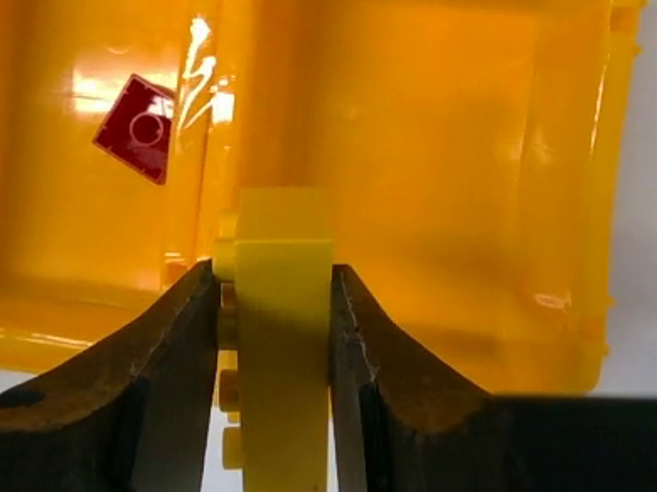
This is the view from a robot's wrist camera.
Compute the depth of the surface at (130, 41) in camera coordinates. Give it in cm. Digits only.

26.6

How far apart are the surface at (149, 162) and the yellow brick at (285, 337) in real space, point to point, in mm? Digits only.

141

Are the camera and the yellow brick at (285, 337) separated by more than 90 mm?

yes

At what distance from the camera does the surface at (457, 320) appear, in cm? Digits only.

27.1

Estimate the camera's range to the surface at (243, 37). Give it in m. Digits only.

0.190

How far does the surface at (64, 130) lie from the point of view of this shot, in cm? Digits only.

27.2

